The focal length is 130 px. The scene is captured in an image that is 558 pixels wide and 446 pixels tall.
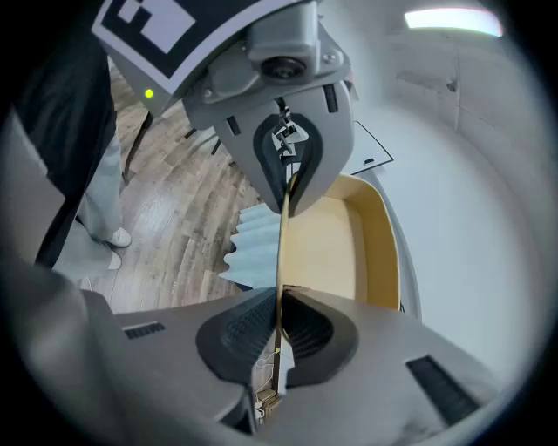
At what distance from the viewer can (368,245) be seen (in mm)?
165

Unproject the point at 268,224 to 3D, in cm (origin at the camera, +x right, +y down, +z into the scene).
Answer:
(-7.2, 2.2, 76.0)

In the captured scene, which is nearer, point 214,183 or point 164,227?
point 164,227

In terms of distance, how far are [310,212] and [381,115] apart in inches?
118.75

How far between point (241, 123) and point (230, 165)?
1756mm

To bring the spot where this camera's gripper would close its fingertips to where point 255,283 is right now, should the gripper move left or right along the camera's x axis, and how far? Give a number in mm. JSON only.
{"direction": "left", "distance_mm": 140}

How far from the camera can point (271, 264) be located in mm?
639

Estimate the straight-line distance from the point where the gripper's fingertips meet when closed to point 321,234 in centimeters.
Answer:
8.5

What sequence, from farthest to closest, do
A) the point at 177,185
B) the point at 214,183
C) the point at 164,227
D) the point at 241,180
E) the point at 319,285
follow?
the point at 241,180, the point at 214,183, the point at 177,185, the point at 164,227, the point at 319,285

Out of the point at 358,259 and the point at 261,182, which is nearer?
the point at 261,182

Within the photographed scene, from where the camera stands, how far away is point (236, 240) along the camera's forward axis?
836 millimetres

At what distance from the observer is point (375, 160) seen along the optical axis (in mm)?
1281

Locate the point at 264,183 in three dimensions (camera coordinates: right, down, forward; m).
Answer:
(-0.014, -0.034, 0.115)

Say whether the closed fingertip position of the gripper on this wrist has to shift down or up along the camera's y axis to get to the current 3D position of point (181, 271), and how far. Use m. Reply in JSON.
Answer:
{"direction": "down", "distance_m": 0.335}

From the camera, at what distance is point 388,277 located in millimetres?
137

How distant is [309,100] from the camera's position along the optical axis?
63mm

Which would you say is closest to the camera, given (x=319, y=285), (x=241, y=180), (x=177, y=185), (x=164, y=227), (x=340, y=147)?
(x=340, y=147)

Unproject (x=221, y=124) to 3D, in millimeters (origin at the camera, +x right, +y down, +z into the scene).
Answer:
(-43, -72, 80)

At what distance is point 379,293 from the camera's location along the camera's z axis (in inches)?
5.45

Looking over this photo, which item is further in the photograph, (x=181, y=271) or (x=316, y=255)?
(x=181, y=271)

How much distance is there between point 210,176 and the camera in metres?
1.29

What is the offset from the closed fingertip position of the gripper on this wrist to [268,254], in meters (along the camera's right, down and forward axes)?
(-0.056, 0.121, 0.549)

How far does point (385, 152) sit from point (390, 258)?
70.91 inches

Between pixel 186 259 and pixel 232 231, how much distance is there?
0.55 metres

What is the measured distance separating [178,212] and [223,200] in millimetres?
512

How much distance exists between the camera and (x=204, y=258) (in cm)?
101.9

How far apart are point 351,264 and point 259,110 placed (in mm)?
191
